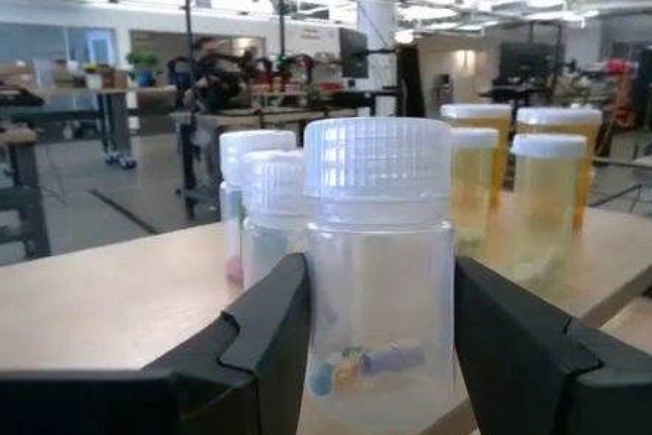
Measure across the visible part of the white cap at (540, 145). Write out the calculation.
Real size ~ 2.9 cm
Edges: (512, 145), (585, 145)
Size in the image = 585 - 512 = 73 px
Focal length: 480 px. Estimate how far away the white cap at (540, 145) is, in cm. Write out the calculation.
Distance from the camera = focal length * real size / size in the image = 480 * 2.9 / 73 = 19.1 cm
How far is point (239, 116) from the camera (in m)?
3.137
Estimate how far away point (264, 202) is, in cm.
14.2
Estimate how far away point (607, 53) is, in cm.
489.5
